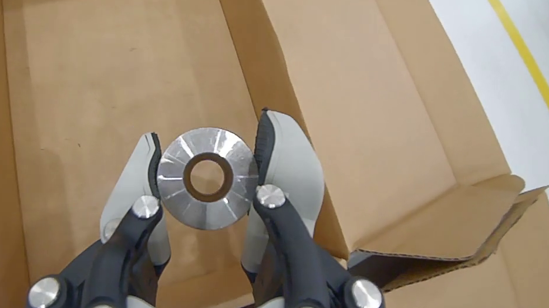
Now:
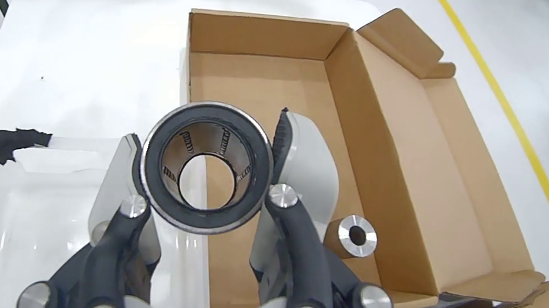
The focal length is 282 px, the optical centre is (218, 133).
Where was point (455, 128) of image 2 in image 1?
[400, 8]
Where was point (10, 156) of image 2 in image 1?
out of view
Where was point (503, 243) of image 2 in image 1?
[467, 147]
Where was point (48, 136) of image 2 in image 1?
out of view
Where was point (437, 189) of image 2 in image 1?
[360, 97]
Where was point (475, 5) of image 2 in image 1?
out of view
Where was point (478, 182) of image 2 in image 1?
[432, 75]
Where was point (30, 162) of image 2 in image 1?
out of view
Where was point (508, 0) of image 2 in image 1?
out of view
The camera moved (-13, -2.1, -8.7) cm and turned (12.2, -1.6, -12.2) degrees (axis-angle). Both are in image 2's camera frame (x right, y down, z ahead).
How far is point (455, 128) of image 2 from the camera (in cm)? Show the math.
In image 1: (400, 8)
Lens distortion: too large to triangulate
Depth ≈ 42.5 cm
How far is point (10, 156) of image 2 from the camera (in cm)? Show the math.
In image 1: out of view, so can't triangulate
Depth ≈ 21.6 cm
